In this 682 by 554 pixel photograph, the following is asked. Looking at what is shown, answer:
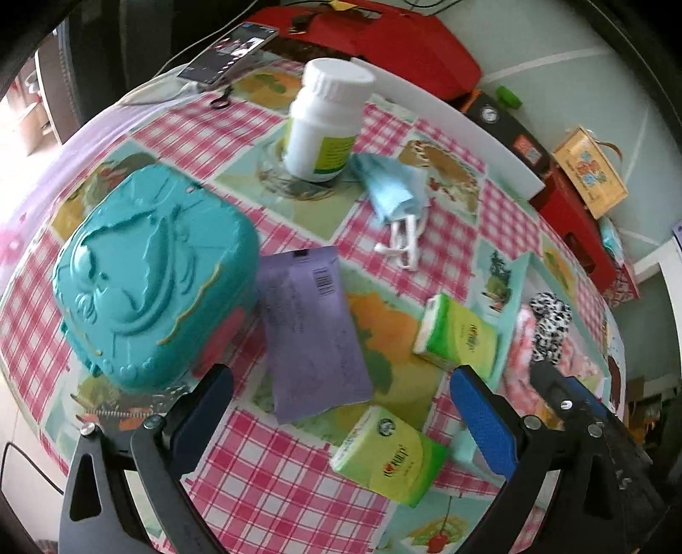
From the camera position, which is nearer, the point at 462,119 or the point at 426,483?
the point at 426,483

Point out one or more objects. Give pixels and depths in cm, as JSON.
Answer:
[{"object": "green tissue pack", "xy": [390, 456], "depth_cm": 12.7}]

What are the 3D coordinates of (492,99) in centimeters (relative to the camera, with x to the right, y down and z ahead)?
(24.6, -31.1, 27.9)

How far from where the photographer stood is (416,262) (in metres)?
0.192

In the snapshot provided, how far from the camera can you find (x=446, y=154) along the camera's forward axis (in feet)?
0.959

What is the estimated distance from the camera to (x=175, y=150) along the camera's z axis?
7.20 inches

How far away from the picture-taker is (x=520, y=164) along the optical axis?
0.330 metres

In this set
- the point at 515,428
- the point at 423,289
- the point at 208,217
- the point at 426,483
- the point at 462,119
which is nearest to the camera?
the point at 515,428

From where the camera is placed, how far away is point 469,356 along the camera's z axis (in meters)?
0.163

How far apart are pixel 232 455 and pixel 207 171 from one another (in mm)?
217

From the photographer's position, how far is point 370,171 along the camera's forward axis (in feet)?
0.685

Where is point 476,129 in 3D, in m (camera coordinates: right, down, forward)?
(0.224, -0.269, 0.326)

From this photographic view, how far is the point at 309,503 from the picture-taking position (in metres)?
0.122

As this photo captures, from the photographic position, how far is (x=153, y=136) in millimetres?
177

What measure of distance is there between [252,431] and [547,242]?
1.446 ft

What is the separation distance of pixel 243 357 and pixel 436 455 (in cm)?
13.6

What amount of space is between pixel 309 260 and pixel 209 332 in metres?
0.098

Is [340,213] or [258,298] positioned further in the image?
[340,213]
